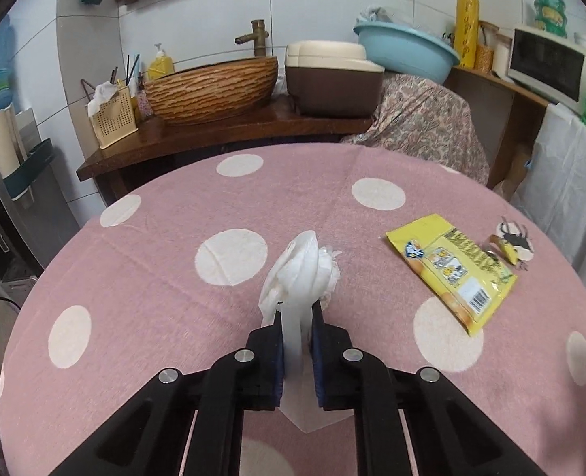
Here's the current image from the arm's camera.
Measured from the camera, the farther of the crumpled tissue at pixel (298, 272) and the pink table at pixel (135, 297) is the pink table.
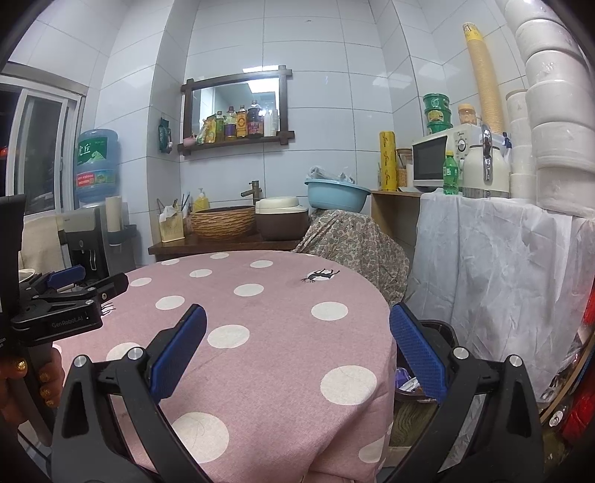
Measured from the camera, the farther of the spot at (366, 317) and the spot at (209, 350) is the spot at (366, 317).
